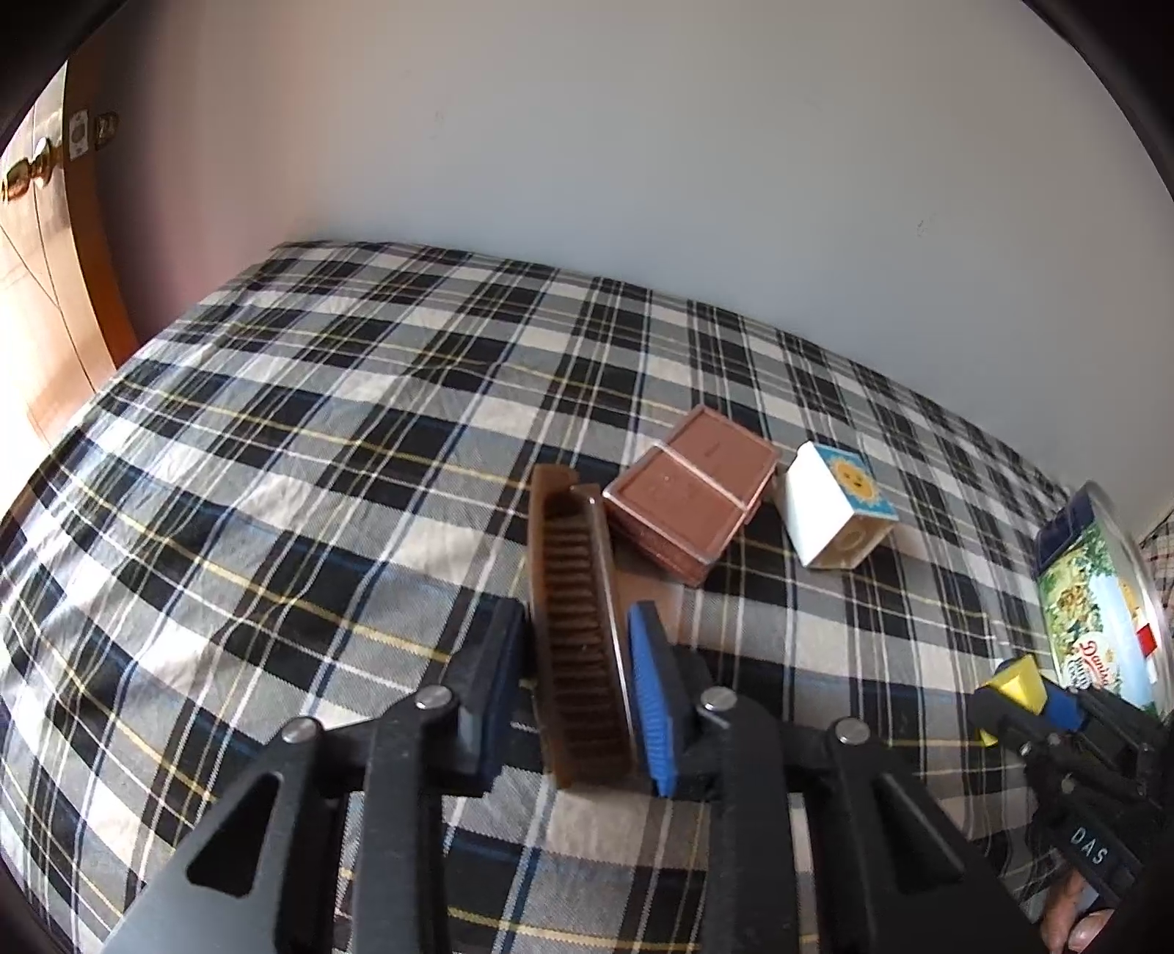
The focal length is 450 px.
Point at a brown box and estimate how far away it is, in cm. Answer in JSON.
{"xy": [682, 501], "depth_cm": 14.5}
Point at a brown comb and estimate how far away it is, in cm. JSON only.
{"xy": [580, 637], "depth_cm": 11.9}
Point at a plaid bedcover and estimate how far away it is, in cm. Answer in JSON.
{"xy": [283, 514], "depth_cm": 13.5}
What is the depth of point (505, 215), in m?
0.277
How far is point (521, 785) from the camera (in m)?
0.098
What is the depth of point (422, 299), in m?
0.240
